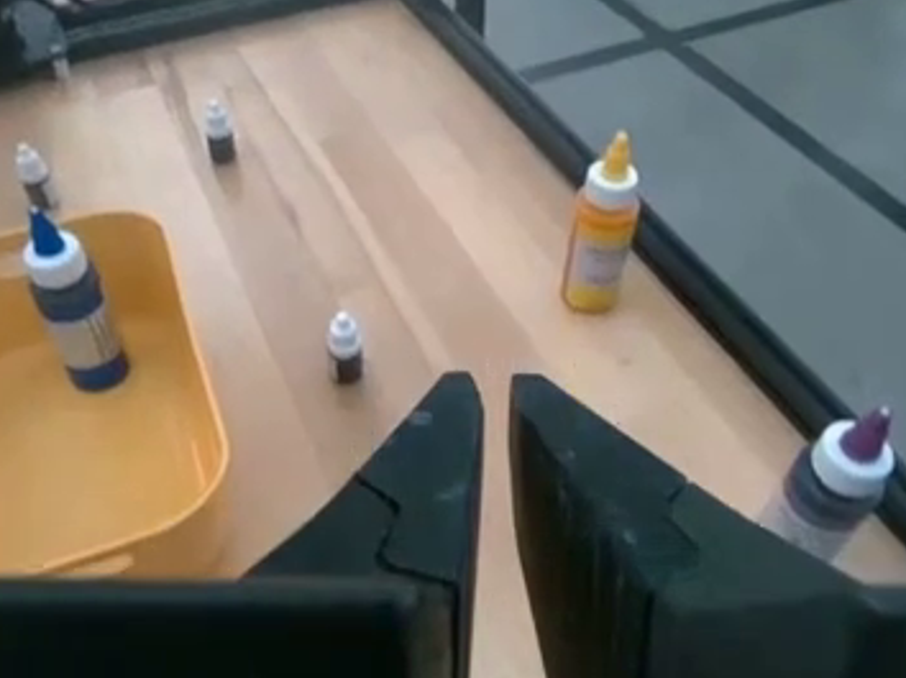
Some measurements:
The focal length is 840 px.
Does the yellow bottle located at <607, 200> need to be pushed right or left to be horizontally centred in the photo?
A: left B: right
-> A
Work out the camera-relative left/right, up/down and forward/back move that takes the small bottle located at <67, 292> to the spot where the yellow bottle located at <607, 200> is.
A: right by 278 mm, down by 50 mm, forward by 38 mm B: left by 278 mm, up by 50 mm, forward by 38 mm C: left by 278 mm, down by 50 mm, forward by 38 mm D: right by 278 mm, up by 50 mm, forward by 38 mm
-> D
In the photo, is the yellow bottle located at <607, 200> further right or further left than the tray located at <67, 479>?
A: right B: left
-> A
